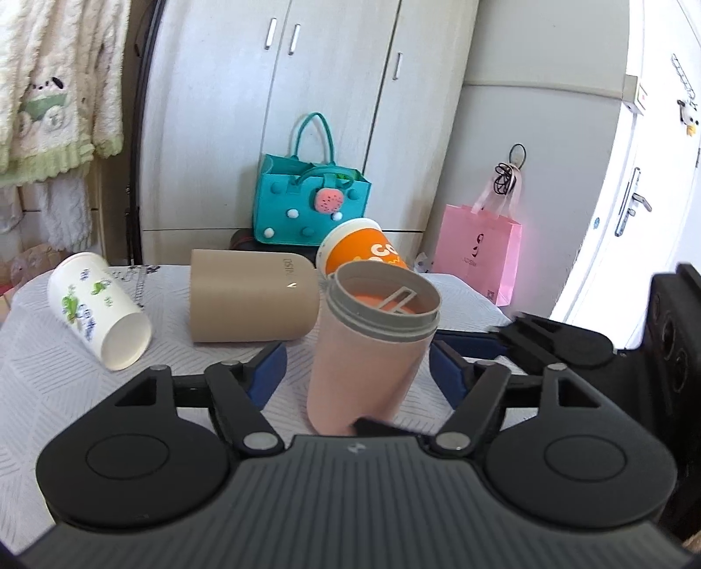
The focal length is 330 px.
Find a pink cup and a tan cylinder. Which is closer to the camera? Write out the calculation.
Pink cup: at (380, 314), depth ≈ 14.5 cm
Tan cylinder: at (244, 295), depth ≈ 23.0 cm
Comparison: 14.5 < 23.0
Closer to the camera: pink cup
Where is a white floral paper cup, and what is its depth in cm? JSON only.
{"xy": [86, 297], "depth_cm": 17.4}
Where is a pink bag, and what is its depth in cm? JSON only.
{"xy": [478, 245], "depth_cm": 97.5}
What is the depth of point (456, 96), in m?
1.074
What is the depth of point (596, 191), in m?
0.656
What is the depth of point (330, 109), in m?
0.903
